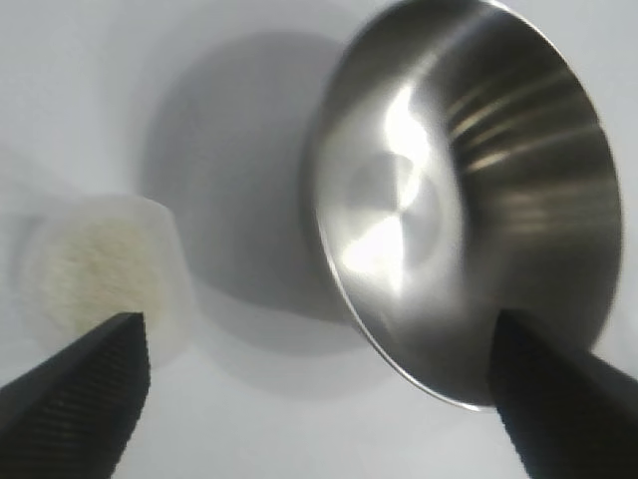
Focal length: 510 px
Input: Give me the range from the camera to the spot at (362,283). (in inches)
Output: 12.5
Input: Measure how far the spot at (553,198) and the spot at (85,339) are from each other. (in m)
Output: 0.276
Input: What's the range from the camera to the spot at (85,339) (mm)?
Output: 103
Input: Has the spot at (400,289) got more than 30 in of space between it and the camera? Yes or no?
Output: no
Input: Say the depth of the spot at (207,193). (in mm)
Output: 297
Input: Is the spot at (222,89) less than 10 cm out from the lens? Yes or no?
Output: no
